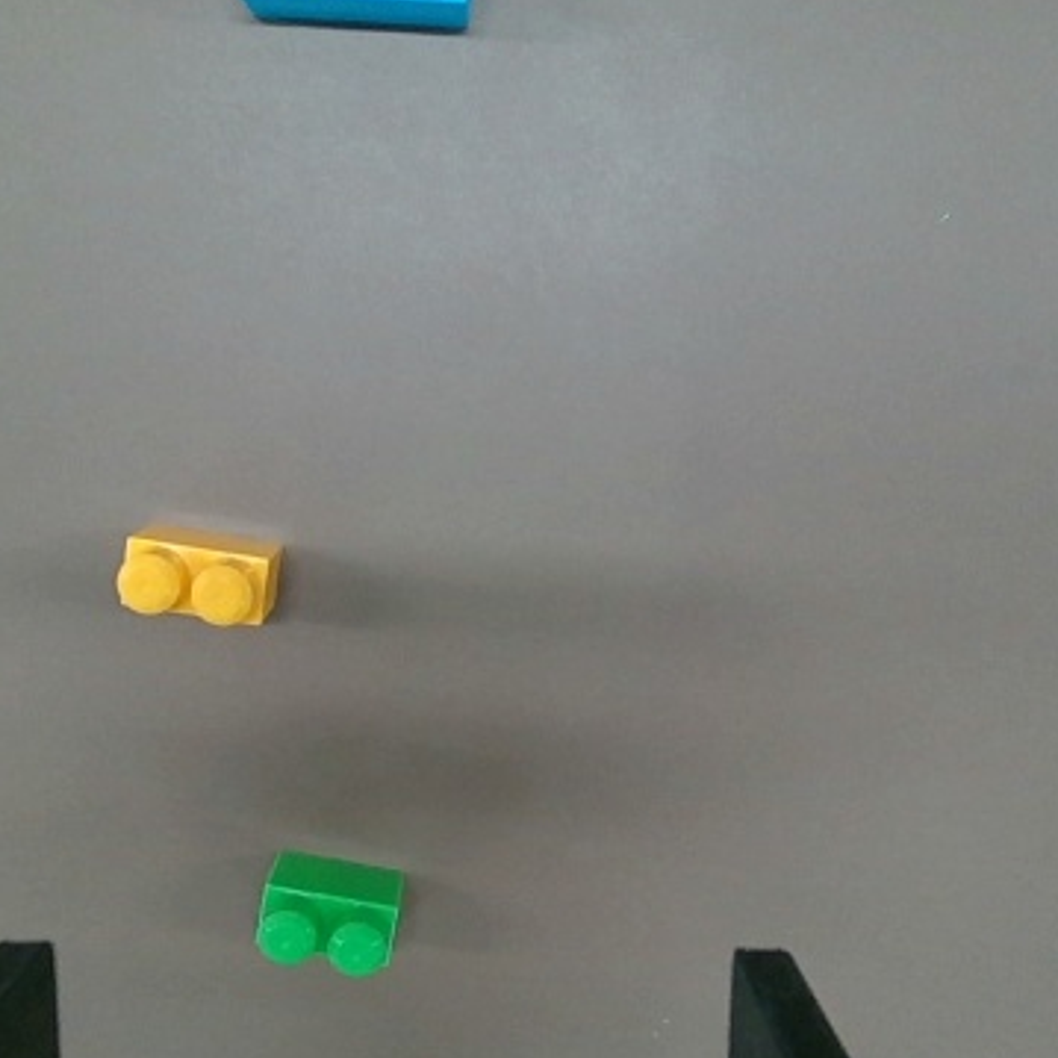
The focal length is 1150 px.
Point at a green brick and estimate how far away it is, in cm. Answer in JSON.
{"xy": [331, 909], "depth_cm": 52.5}
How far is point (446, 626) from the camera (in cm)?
54.0
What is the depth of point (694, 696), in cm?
54.7
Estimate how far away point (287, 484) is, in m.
0.528
